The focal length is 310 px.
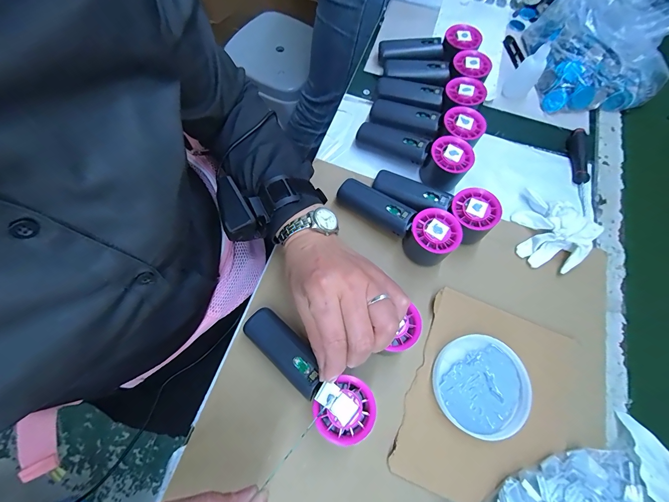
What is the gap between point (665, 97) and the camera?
0.54 m

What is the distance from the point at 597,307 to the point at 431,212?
238mm

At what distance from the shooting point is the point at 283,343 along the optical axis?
0.32 metres

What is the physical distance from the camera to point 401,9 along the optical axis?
608 mm

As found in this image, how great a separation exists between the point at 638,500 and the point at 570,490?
0.214ft

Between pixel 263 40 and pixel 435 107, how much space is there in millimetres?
699

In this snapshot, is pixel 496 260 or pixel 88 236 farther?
pixel 496 260

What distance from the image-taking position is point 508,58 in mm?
567

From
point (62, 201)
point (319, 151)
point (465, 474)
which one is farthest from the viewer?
point (319, 151)

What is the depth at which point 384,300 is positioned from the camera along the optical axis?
25.2cm

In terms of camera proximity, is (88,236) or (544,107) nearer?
(88,236)

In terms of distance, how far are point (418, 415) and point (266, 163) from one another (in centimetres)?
31.2

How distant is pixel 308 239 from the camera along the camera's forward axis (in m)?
0.30

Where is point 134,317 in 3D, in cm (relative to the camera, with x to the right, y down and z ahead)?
(-14.7, 4.9, 23.0)

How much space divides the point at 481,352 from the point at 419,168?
0.25 meters

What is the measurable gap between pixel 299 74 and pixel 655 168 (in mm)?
847

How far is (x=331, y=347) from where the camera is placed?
24.6cm

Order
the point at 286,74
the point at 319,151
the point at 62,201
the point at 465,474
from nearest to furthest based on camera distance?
1. the point at 62,201
2. the point at 465,474
3. the point at 319,151
4. the point at 286,74

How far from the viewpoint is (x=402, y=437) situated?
0.33 m

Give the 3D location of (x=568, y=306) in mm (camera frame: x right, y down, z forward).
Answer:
(285, 67, 380)

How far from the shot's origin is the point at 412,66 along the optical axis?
0.49 meters

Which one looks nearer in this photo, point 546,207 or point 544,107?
point 546,207

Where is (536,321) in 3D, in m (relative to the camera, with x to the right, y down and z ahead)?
(0.241, 0.084, 0.373)
